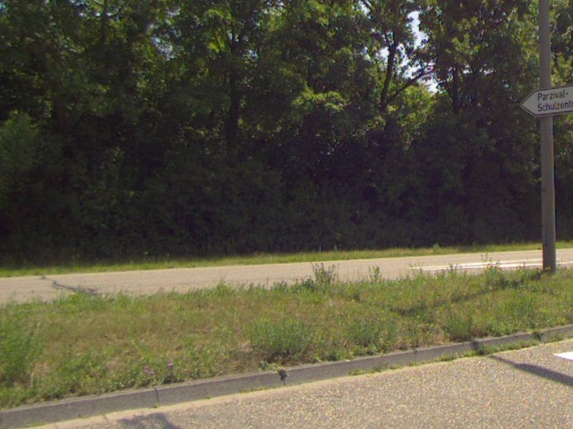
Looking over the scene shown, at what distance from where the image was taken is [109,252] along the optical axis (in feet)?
70.4

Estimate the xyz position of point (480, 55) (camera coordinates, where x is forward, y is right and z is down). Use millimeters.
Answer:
(25428, 7315, -5787)

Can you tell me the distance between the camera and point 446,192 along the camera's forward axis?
28.2 metres

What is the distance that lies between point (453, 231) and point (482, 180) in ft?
11.1

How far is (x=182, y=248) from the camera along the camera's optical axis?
2250 centimetres

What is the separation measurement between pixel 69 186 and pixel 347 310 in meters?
16.6

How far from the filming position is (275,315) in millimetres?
7354

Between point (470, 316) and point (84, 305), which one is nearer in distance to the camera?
point (470, 316)

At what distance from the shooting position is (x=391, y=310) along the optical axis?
7.05 m

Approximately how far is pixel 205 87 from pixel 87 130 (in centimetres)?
421

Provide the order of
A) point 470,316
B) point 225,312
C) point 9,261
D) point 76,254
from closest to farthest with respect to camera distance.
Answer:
point 470,316 < point 225,312 < point 9,261 < point 76,254

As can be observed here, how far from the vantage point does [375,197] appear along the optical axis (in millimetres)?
27965

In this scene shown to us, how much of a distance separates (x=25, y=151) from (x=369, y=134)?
13435mm

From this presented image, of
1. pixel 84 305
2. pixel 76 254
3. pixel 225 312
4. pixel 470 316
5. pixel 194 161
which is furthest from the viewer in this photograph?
pixel 194 161

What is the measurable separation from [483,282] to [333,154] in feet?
57.0

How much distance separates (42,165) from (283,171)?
26.8 ft

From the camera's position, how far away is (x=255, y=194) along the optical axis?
2456 centimetres

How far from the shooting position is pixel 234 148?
26573mm

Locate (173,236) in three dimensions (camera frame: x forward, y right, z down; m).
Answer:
(22.74, -3.46, 0.64)

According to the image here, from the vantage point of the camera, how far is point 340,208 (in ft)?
82.6

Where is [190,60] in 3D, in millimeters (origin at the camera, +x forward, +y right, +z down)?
(26691, -3491, -5540)

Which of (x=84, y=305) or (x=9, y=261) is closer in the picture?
(x=84, y=305)

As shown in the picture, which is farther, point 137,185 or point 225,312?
point 137,185
